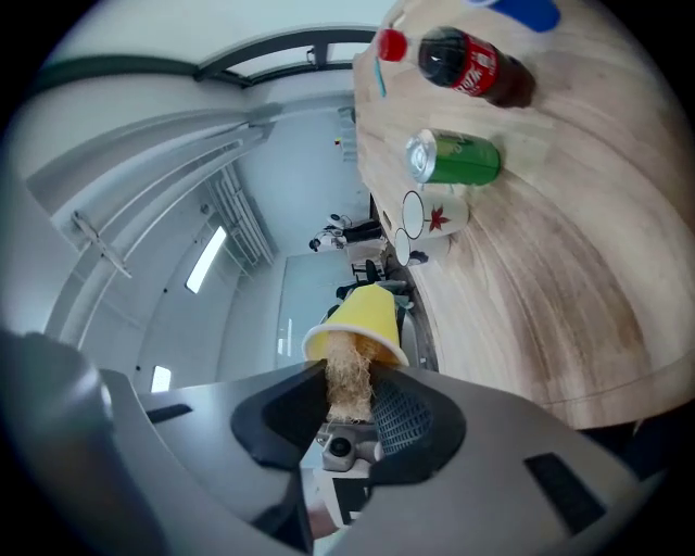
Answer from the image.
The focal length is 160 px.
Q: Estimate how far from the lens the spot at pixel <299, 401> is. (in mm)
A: Approximately 71 mm
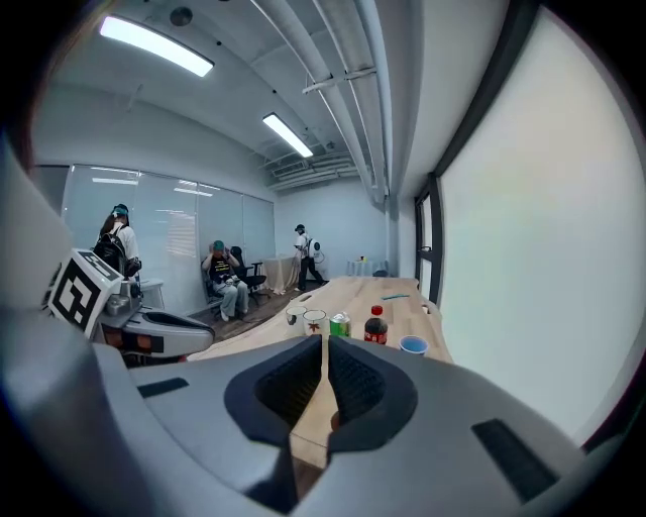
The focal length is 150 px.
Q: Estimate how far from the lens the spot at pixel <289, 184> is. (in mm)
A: Approximately 3640 mm
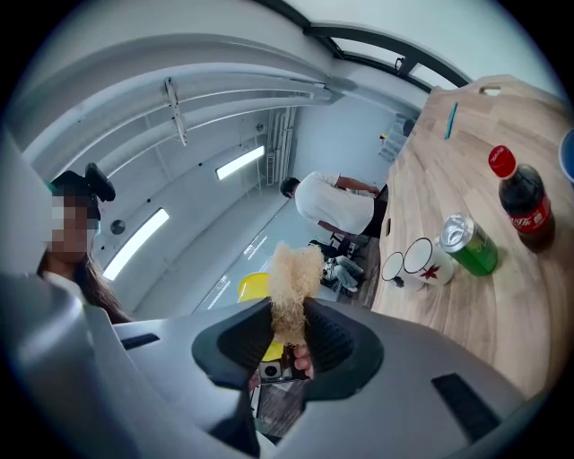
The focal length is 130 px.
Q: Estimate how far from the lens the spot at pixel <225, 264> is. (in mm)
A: Approximately 2843 mm
